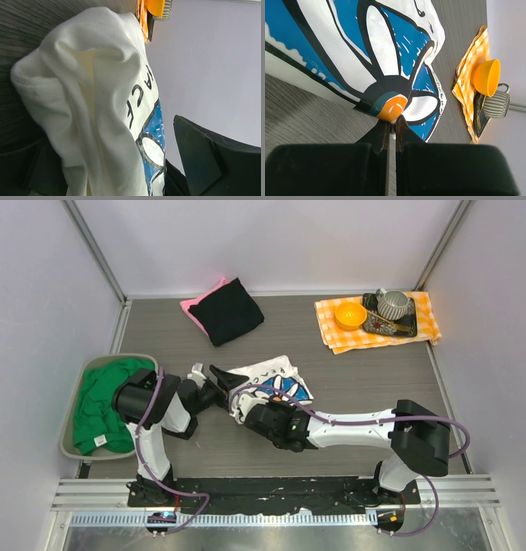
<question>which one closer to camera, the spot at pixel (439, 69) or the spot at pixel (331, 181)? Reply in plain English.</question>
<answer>Closer: the spot at pixel (331, 181)</answer>
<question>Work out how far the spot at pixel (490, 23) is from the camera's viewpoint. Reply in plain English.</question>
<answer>It's about 545 millimetres away.</answer>
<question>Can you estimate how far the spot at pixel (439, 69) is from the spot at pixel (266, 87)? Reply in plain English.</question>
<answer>It's about 306 millimetres.</answer>
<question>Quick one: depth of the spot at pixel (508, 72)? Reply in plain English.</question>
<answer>Roughly 629 millimetres from the viewpoint.</answer>
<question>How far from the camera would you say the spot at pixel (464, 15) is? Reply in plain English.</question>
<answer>Looks like 393 millimetres.</answer>
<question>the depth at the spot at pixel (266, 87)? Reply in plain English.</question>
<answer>It's about 146 millimetres away.</answer>
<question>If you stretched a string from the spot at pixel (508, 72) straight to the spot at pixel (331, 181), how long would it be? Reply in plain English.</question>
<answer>Close to 765 millimetres.</answer>
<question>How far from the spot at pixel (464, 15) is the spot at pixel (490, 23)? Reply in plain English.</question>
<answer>About 222 millimetres.</answer>
